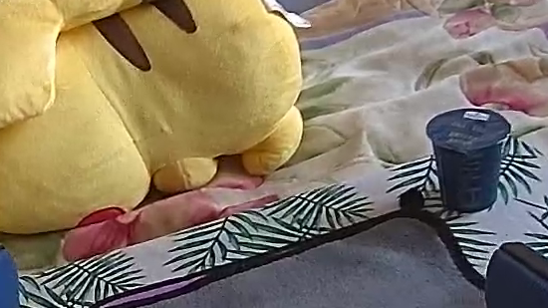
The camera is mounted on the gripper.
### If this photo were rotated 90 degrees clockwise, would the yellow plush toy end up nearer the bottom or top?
top

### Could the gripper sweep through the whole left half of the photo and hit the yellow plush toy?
yes

